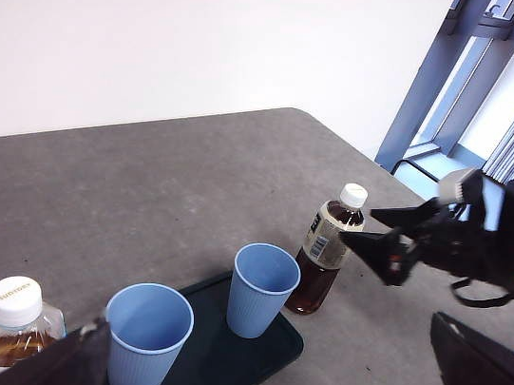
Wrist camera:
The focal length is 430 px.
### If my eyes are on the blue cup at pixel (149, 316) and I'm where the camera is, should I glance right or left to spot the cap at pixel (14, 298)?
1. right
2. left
2

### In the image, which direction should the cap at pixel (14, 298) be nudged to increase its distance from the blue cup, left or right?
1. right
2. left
2

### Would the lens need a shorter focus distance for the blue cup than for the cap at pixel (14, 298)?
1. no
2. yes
1

